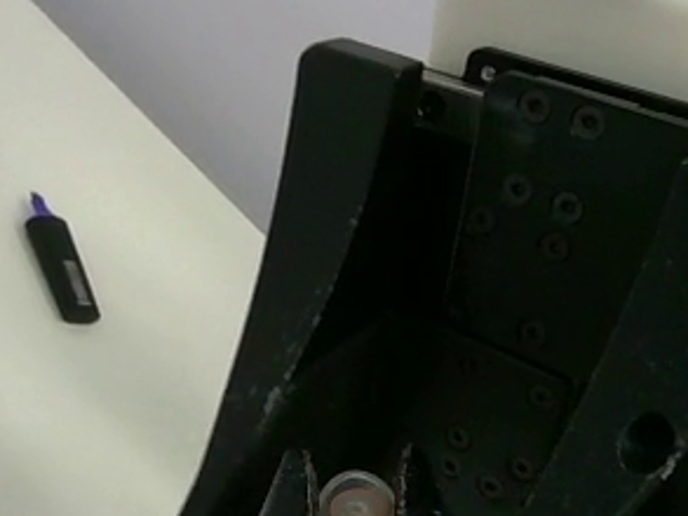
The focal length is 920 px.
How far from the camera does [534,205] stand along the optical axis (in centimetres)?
15.8

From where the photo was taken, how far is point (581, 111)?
15.1 cm

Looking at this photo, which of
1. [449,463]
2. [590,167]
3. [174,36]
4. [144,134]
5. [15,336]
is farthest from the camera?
[174,36]

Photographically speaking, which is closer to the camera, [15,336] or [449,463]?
[449,463]

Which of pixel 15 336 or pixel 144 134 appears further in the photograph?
pixel 144 134

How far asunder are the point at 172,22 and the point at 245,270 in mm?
244

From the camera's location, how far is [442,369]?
17.6 centimetres

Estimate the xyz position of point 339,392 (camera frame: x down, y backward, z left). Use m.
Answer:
(0.026, -0.172, 0.001)

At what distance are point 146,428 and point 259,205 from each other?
0.339 metres

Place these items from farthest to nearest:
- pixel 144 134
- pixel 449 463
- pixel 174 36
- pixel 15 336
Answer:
pixel 174 36 → pixel 144 134 → pixel 15 336 → pixel 449 463

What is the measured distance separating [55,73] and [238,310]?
238 mm

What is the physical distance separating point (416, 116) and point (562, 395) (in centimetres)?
5.6

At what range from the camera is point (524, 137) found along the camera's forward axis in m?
0.157

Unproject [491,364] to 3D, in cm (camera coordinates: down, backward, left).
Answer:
(2.0, -16.9, -2.8)

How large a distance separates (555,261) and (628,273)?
13mm

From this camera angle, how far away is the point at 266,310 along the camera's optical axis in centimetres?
16.6

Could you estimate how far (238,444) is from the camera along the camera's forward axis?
158 mm

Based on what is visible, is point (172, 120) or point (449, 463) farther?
point (172, 120)

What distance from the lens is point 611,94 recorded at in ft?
0.512

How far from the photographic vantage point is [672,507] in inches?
6.01

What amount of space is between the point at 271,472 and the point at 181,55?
0.704 metres

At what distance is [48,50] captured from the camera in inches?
29.61

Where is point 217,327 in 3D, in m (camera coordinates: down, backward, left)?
(0.049, -0.641, 0.088)
